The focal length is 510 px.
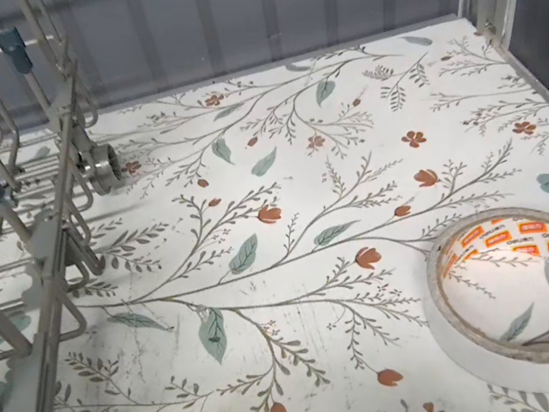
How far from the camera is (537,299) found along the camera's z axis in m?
0.260

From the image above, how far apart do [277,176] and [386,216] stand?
8.5cm

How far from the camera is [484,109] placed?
376mm

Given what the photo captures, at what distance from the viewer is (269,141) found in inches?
15.50

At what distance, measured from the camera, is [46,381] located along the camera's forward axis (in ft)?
0.604

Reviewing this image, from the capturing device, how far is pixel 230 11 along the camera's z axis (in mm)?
476

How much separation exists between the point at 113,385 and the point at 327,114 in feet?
0.797

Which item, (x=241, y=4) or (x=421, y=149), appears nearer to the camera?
(x=421, y=149)

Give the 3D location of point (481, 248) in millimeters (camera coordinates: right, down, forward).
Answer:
(117, 24, 284)

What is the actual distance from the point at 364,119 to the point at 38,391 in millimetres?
291

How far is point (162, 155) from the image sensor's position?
0.405 metres

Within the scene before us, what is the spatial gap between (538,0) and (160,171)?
0.343m

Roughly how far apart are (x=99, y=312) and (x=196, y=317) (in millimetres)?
61

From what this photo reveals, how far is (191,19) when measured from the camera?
18.61 inches

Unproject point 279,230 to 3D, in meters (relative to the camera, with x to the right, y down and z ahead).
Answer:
(0.003, 0.016, 0.328)

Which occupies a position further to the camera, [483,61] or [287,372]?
[483,61]

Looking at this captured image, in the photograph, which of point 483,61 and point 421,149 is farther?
point 483,61

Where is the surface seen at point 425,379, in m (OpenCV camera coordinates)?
(0.074, 0.080, 0.241)

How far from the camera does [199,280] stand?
1.020ft

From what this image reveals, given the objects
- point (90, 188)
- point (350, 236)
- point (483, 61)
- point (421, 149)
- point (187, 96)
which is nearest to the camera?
point (350, 236)

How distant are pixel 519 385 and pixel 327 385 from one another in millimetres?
90

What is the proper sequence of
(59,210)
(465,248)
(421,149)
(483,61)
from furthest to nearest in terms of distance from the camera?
(483,61), (421,149), (465,248), (59,210)

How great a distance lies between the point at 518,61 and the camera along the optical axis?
1.579ft
